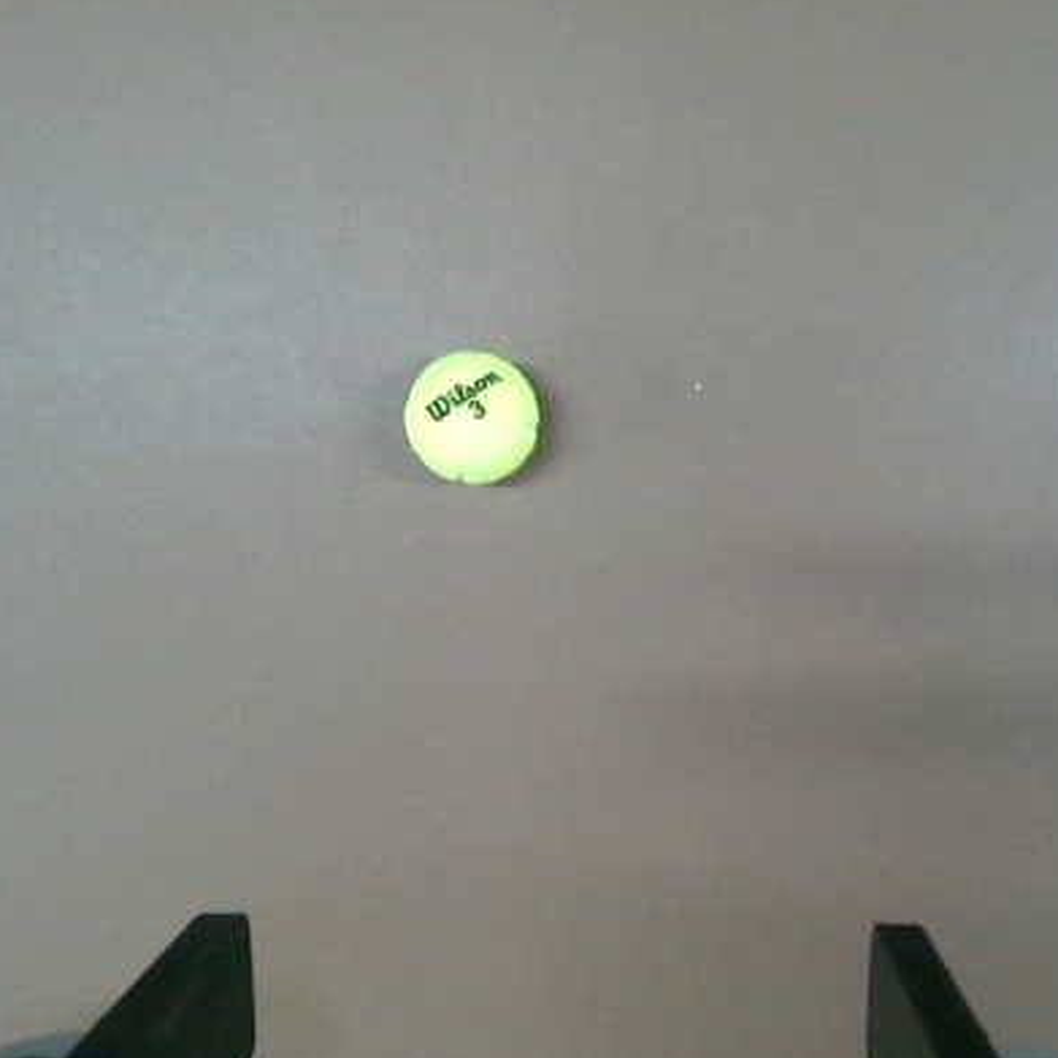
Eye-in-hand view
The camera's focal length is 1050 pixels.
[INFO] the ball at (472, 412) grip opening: 2.7 in.
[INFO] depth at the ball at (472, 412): 20.8 in.
